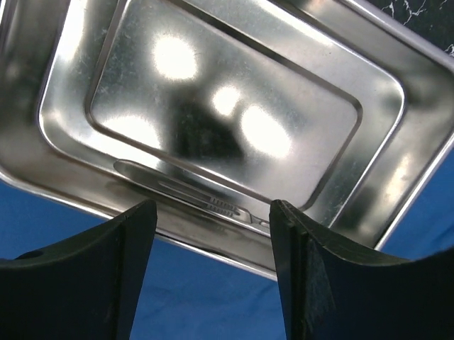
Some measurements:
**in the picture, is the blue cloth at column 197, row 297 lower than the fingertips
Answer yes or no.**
Yes.

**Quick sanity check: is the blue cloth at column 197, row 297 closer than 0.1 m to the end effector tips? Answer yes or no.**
No.

